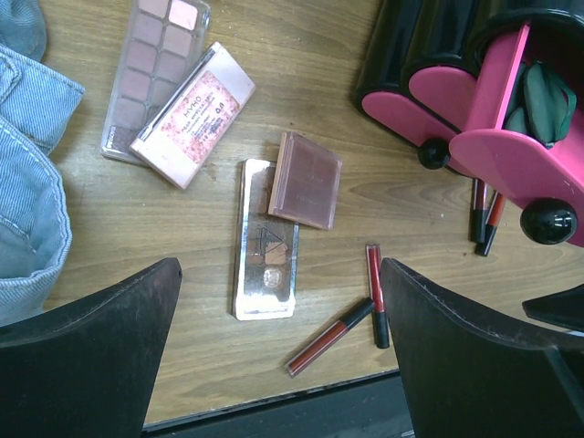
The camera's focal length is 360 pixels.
Give the straight-line distance between the long eyeshadow palette seen at (167, 29) and the tool tip. Report lengths in cm.
Answer:
21.3 centimetres
